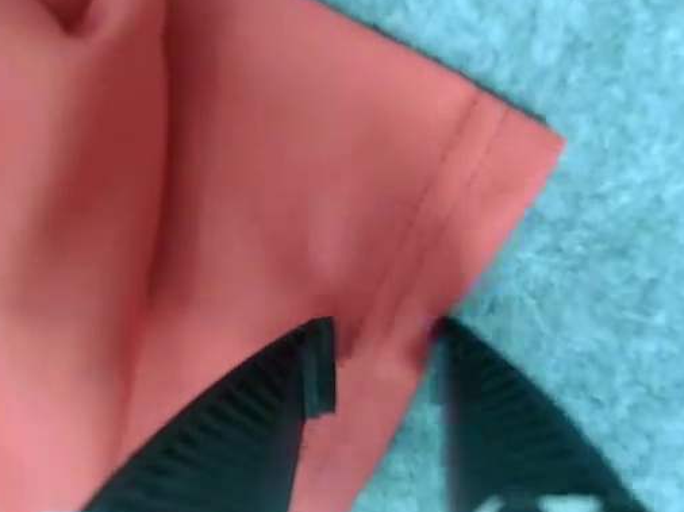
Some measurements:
Q: Please determine how far apart the point at (675,18) and the point at (302,176) are. [centimeters] Answer in a sentence.
A: The estimated distance from the point at (302,176) to the point at (675,18) is 7.1 cm.
Q: Please determine how far apart the point at (427,508) and the point at (553,291) are. [centimeters] Answer in a sentence.
A: The estimated distance from the point at (553,291) to the point at (427,508) is 6.2 cm.
Q: Please determine how far apart the point at (472,162) and the point at (629,311) are. [centimeters] Answer in a sentence.
A: The estimated distance from the point at (629,311) to the point at (472,162) is 4.2 cm.
Q: Where along the depth axis is the point at (302,176), counting from the camera, in centimeters? Answer in a sentence.
A: Looking through the camera, the point at (302,176) is about 11.9 cm away.
